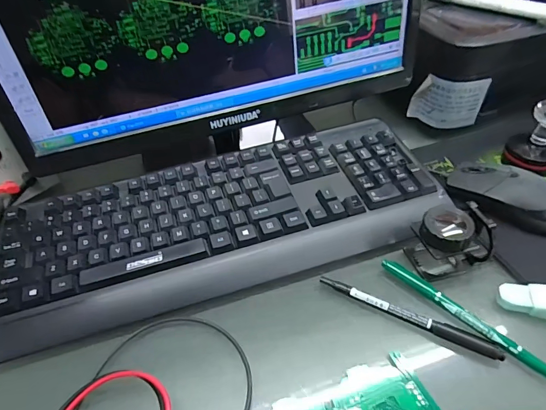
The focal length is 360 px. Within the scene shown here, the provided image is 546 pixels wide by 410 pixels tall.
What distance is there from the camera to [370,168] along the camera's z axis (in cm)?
39.1

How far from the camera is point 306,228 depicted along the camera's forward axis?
351mm

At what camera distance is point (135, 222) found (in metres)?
0.343

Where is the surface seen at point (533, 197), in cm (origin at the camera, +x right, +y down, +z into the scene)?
(24.5, -0.7, 36.1)

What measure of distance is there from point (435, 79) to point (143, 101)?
574mm

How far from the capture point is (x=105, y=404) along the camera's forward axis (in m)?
0.268

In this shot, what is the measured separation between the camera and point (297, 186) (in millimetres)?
376

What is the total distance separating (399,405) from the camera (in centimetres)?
25.5

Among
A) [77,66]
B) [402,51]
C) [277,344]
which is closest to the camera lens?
[277,344]

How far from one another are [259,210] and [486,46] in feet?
1.014

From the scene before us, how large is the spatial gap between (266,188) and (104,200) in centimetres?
16.7

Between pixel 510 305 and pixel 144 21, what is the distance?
15.47 inches

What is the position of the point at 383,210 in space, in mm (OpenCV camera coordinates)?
(108, 5, 365)

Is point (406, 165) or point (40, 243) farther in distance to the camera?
point (406, 165)

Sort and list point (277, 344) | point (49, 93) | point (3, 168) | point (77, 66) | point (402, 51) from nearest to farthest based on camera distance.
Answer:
point (277, 344)
point (77, 66)
point (3, 168)
point (402, 51)
point (49, 93)

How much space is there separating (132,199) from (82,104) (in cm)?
46.8

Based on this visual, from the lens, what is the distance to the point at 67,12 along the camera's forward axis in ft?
0.978

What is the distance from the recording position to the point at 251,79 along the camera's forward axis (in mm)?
747

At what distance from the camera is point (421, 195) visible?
0.374m

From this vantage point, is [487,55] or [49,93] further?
[49,93]

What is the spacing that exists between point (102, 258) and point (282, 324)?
17.1 cm

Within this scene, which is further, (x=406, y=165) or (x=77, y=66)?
(x=406, y=165)

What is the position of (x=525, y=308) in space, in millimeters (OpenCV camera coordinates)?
(198, 82, 301)
